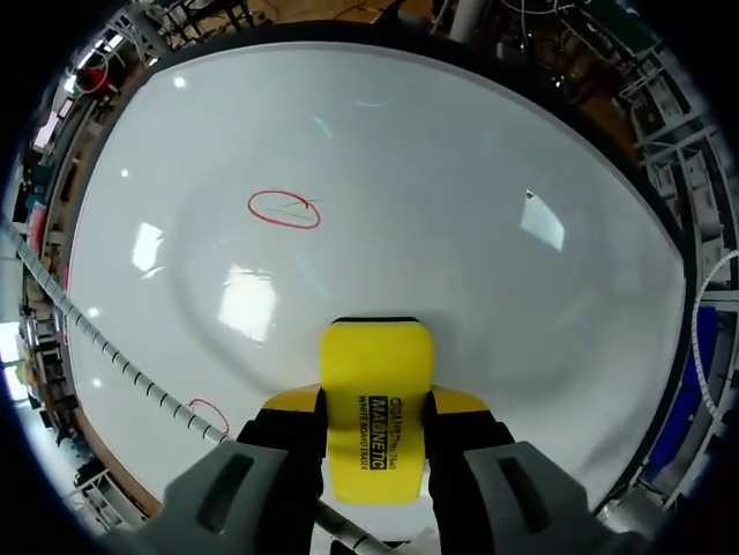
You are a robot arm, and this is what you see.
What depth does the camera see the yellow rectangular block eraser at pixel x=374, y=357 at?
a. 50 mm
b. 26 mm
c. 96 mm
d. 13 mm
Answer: c
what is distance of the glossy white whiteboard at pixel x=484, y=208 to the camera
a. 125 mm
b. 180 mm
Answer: a
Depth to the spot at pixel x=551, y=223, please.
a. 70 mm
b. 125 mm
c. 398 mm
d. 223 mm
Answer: b
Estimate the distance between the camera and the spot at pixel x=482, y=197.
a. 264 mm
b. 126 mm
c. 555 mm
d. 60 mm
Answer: b
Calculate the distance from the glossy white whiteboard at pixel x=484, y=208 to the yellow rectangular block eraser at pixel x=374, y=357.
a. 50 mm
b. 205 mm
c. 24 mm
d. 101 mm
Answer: d
